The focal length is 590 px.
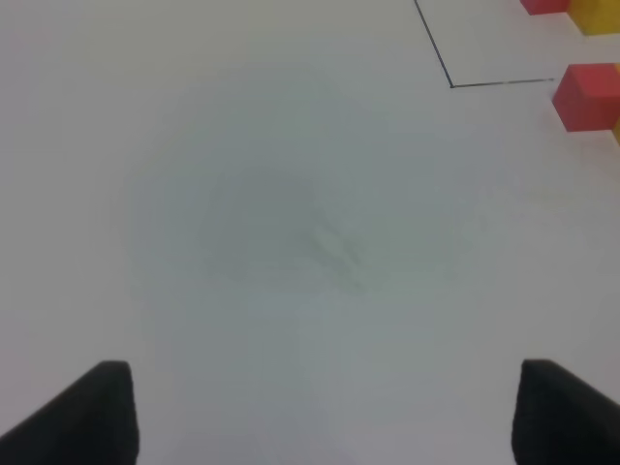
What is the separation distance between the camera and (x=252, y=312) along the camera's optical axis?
0.39 metres

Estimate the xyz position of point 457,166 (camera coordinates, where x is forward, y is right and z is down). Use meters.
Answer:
(0.480, 0.116, -0.057)

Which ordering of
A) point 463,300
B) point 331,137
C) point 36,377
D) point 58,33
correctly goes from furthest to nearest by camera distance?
1. point 58,33
2. point 331,137
3. point 463,300
4. point 36,377

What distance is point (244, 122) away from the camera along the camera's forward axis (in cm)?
48.6

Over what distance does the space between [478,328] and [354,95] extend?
0.773 ft

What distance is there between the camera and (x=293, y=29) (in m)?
0.56

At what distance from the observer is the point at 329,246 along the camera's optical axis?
0.42 metres

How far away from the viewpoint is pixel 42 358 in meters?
0.36

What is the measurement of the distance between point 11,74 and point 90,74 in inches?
2.50

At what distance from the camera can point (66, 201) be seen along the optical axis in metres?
0.42

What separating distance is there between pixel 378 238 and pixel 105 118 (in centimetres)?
23.9

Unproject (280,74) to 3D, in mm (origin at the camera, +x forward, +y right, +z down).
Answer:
(526, -31, -145)

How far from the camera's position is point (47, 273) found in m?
0.39

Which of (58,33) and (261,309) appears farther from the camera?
(58,33)

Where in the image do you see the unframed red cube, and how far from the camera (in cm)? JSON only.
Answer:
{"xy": [588, 95], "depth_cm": 49.3}

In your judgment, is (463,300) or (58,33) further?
(58,33)

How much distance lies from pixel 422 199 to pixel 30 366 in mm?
293

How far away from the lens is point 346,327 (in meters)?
0.39
